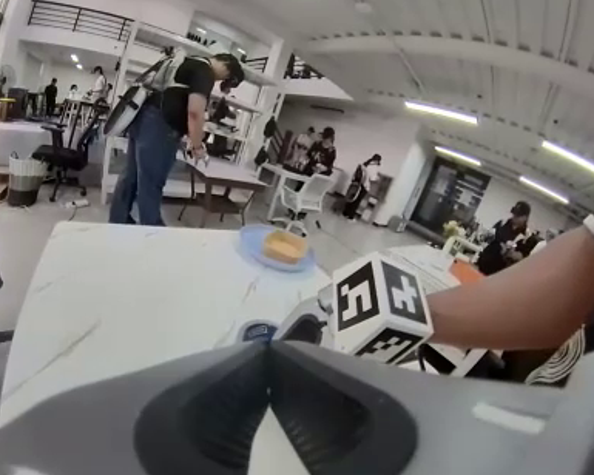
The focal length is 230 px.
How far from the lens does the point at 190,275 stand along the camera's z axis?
457 mm

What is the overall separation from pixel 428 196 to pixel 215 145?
519.5 centimetres

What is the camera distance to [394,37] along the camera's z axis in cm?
227.5

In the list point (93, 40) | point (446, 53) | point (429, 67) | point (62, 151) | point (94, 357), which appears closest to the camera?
point (94, 357)

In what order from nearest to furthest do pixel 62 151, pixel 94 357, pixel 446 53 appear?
1. pixel 94 357
2. pixel 62 151
3. pixel 446 53

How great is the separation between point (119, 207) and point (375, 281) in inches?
79.60

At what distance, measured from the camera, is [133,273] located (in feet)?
1.247

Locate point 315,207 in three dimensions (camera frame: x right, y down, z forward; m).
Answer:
(0.260, -0.415, 3.214)

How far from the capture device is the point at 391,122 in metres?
5.079

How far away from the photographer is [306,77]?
16.741 ft

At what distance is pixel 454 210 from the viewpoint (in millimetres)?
5323

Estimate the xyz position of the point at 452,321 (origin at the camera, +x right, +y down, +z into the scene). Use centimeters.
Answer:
(16.2, 8.6, 21.7)

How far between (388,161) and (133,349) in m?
5.874

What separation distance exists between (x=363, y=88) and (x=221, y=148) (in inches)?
133.60

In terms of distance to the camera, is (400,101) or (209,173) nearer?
(209,173)

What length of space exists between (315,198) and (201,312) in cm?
288.2

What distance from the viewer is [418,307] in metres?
0.197

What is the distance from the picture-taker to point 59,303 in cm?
24.0

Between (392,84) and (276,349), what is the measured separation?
16.511 ft

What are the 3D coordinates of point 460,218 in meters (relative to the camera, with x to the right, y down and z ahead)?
(4.017, -0.439, 5.250)

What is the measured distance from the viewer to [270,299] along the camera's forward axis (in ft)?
1.630

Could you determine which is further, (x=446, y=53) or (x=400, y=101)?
(x=400, y=101)

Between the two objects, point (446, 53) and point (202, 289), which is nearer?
point (202, 289)
